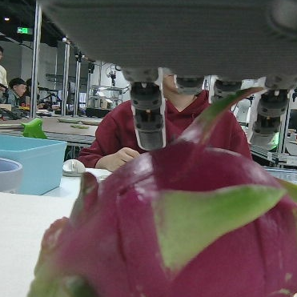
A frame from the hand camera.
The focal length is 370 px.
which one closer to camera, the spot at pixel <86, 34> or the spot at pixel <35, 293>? the spot at pixel <86, 34>
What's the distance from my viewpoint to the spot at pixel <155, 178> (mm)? 152mm
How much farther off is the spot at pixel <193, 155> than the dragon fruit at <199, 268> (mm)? 28mm
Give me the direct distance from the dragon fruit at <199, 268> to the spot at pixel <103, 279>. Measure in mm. 35mm
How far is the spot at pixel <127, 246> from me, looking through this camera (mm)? 132mm
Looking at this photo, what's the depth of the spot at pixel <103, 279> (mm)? 135mm
